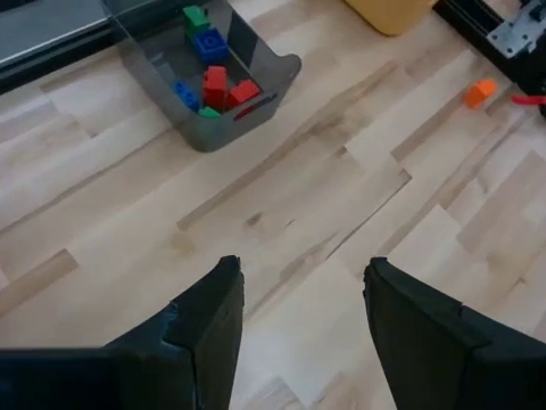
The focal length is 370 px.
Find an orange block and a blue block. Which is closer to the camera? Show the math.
Orange block: pixel (481, 90), depth ≈ 51.6 cm
Blue block: pixel (212, 47), depth ≈ 44.4 cm
Depths: 44.4 < 51.6
Closer: blue block
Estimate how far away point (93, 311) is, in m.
0.34
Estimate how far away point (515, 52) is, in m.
0.57
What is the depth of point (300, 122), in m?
0.46
